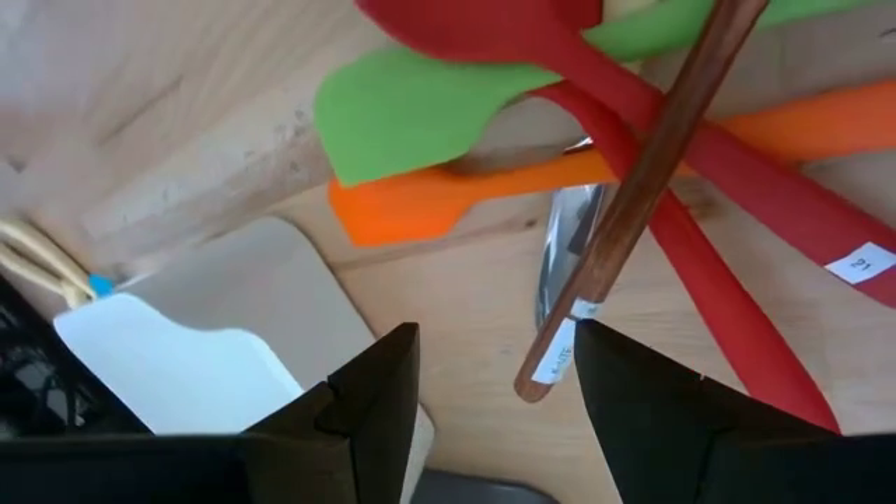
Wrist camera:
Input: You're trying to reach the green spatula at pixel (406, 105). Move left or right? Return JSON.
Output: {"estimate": "left"}
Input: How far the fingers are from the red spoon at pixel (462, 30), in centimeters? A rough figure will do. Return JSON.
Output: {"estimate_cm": 8}
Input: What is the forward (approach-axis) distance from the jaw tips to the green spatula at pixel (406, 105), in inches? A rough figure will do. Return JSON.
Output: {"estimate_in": 2}
